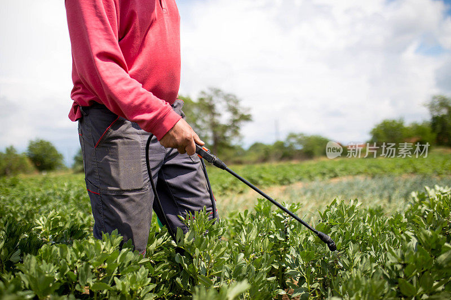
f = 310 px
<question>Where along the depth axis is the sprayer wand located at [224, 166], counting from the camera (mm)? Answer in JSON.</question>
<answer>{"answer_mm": 1328}</answer>
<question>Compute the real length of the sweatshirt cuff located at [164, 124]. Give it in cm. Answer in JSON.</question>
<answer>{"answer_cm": 11.1}</answer>
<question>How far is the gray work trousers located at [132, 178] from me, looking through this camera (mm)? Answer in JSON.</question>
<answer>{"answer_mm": 1172}</answer>
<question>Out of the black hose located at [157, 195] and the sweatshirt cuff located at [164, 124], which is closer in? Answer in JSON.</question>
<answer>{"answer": "sweatshirt cuff"}</answer>
